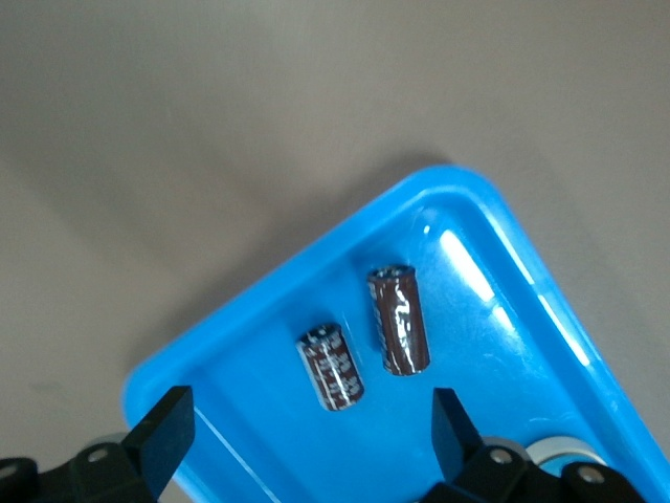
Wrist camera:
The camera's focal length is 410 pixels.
How should I move — left/right, up/down — so the gripper aims at the brown cylindrical capacitor seen at <394, 290>? A rough figure will do. Tell me briefly.
4 cm to the right and 4 cm up, roughly.
The tray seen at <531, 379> sideways from the fingers: how far? A rough figure will do. Answer in a sentence.
My estimate is 14 cm to the right.
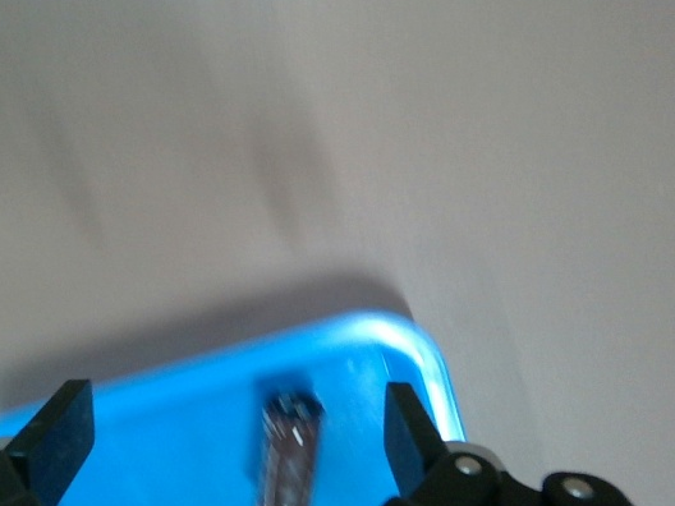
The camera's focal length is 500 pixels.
How should I move — left/right, up/down — so the gripper aims at the electrolytic capacitor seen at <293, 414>? A rough figure will do. Tell me briefly.
2 cm to the right and 4 cm down, roughly.
